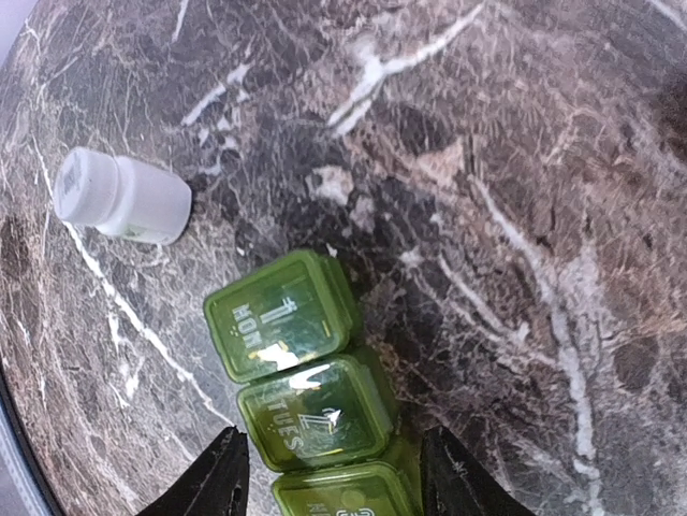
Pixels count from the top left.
With respect to the white cap located at <87, 183>, is the green pill box located at <292, 314> on the right or the left as seen in the photo? right
In the wrist camera image, does the white cap located at <87, 183> need to be moved right or left to be at the green pill organiser located at <382, 486>? right
Where is the green pill box located at <292, 314> vertically in the frame compared to the green pill organiser located at <382, 486>, up or down? up
To bring the white cap located at <87, 183> over to the green pill box located at <292, 314>, does the robot need to move it down or up in the image? down
In the robot's view, is the green pill box located at <292, 314> narrower than 1.6 cm? (Y/N) N
